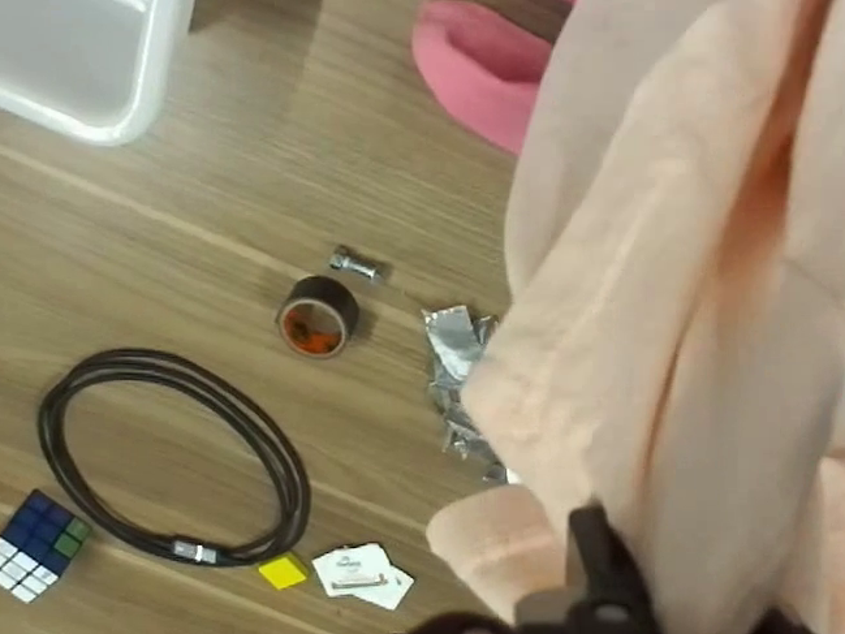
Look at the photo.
Question: Which direction, left or right, would a camera pan that heads away from the puzzle cube seen at 33,546?
Answer: right

Question: Of the left or right border of the picture, which does the puzzle cube seen at 33,546 sit away from?
Answer: right

